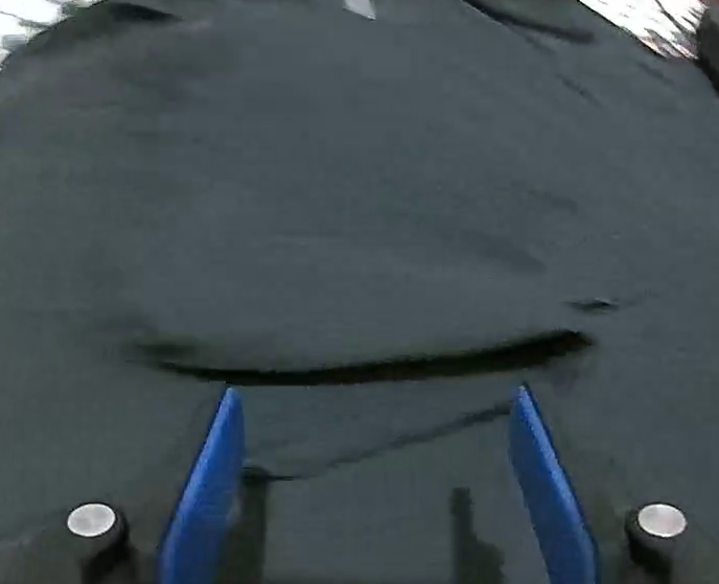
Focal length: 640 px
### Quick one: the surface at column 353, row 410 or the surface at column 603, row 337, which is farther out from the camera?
The surface at column 603, row 337

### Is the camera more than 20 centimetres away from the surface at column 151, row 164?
Yes

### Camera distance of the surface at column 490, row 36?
Approximately 31.3 centimetres

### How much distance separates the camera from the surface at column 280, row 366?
Approximately 20.5 centimetres

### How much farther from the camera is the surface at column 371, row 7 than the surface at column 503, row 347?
Approximately 7.4 centimetres

